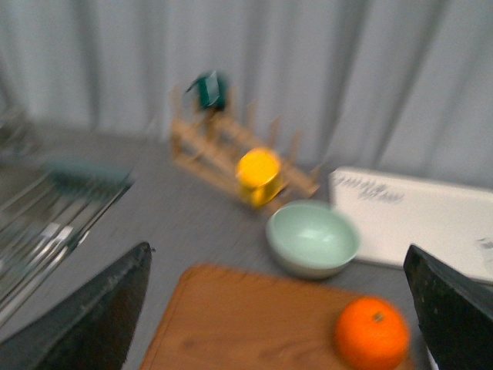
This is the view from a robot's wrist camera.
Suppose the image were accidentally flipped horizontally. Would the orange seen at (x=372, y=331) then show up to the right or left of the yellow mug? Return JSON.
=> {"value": "left"}
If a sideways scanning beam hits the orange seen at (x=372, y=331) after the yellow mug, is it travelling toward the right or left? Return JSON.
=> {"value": "right"}
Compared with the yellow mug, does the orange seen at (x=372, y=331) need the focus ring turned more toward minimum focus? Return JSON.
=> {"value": "yes"}
